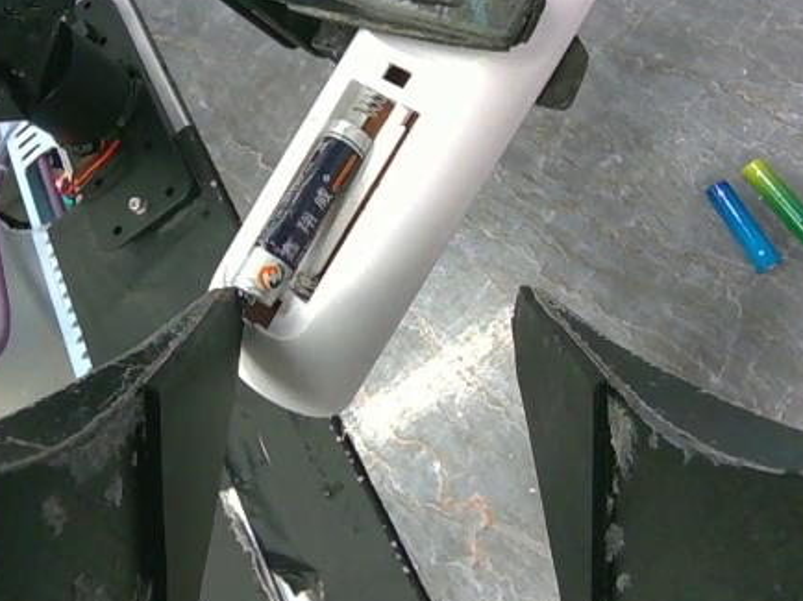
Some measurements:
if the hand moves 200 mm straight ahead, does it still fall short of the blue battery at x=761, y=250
Nope
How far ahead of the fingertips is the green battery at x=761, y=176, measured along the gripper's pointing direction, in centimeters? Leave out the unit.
12.7
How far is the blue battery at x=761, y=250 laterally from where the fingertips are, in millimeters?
right 160
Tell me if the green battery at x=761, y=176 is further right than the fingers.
Yep
